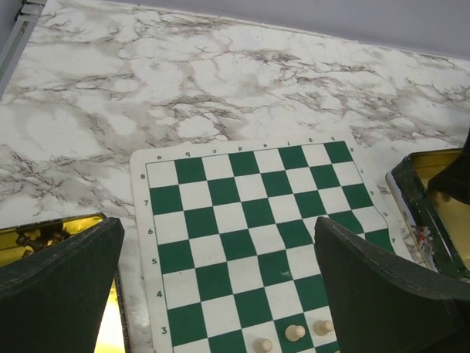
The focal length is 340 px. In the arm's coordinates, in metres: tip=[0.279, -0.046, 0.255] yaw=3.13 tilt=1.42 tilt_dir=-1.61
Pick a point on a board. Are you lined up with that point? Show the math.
Board: at (231, 198)
Going straight down, the gripper lands at: (185, 316)
Offset right in the picture: about 0.049 m
Offset up in the picture: about 0.145 m
Picture right, in the arm's axes = (cos(yaw), sin(yaw)) = (cos(3.13), sin(3.13)) = (-1.000, 0.012)
Picture up, in the arm's axes = (-sin(yaw), cos(yaw)) = (-0.012, -1.000)
Move = offset right * picture right + offset up * picture up = 0.049 * (-1.000, 0.012) + 0.145 * (-0.012, -1.000) = (-0.051, -0.144) m
Target = tip + move = (0.279, -0.046) + (-0.051, -0.144) = (0.228, -0.190) m
Distance to move = sqrt((-0.051)^2 + (-0.144)^2) = 0.153 m
Lined up (within 0.02 m)? 0.153 >= 0.02, so no
